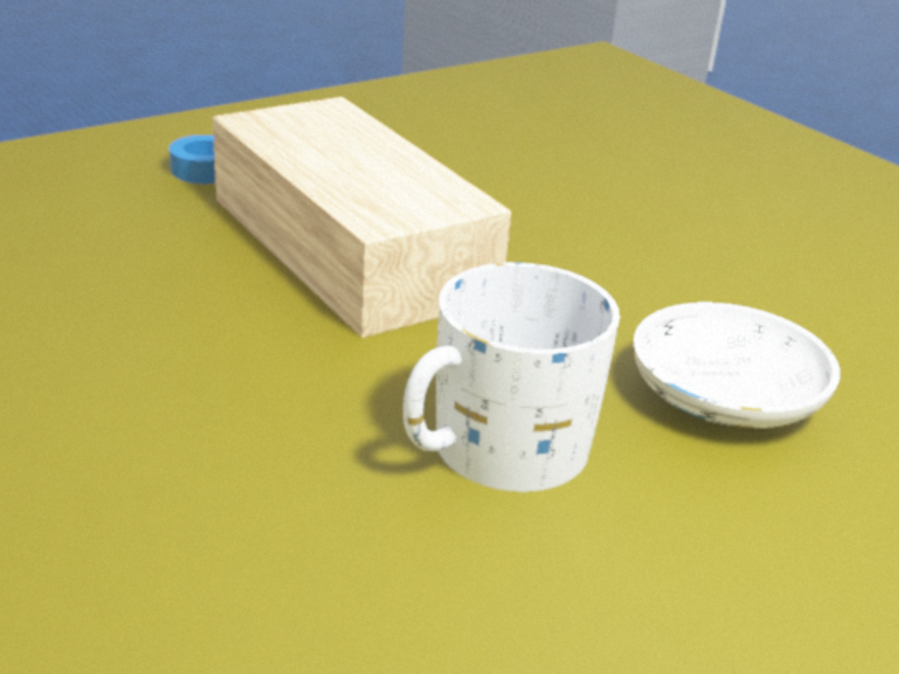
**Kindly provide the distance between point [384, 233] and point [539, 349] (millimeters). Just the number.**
124

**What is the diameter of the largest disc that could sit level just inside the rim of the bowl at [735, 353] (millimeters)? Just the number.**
112

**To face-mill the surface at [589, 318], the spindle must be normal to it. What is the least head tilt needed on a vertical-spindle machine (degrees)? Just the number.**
89

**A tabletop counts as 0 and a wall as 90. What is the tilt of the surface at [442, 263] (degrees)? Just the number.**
90

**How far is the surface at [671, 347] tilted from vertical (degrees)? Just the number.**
56

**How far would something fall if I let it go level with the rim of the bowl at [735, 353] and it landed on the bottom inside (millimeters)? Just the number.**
26

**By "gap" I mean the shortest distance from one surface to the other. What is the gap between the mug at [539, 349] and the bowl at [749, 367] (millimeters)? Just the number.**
42

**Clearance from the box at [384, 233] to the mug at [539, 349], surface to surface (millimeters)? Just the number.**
89

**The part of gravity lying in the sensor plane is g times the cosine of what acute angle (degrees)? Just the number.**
31

